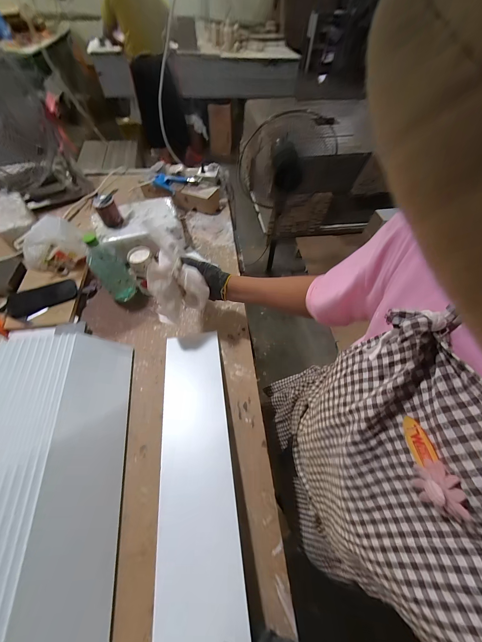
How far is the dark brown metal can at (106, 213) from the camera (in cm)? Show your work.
Endpoints: (101, 194), (115, 229)
Actual size ≈ 11.6 cm
Size in pixels = √((115 - 101)² + (229 - 194)²) = 38 px
Focal length ≈ 240 px
Depth = focal length × actual size / size in pixels = 240 × 11.6 / 38 = 73.3 cm
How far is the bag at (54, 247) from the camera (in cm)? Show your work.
Endpoints: (21, 246), (86, 247)
Actual size ≈ 19.6 cm
Size in pixels = √((86 - 21)² + (247 - 246)²) = 65 px
Depth = focal length × actual size / size in pixels = 240 × 19.6 / 65 = 72.4 cm
